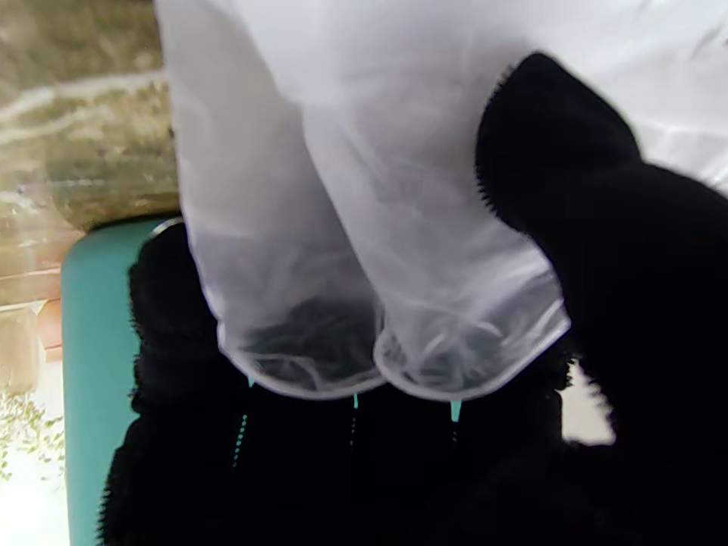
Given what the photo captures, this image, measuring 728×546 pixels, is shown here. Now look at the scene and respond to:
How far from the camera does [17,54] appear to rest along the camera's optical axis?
3.04 inches

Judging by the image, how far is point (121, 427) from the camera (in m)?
0.173

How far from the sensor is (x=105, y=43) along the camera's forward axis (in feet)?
0.254

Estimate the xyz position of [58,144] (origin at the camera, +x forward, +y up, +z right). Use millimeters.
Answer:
(113, 34, -81)

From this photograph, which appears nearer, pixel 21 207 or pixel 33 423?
pixel 21 207

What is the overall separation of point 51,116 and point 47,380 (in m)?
0.541

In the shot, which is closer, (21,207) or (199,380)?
(199,380)

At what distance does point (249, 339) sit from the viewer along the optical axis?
0.303 feet

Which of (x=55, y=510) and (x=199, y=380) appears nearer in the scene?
(x=199, y=380)

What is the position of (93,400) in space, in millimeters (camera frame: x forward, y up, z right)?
(179, -54, -113)

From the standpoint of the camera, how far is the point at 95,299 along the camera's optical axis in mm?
184

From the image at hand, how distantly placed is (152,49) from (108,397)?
150 mm

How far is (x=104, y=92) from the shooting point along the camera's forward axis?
0.093 m

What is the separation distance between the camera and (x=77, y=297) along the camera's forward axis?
0.616 feet

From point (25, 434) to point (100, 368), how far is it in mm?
462

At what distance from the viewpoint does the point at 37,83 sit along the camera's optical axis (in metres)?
0.086

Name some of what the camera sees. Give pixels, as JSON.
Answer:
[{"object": "gloves", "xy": [368, 189]}]

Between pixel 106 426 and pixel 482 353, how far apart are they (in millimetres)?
163
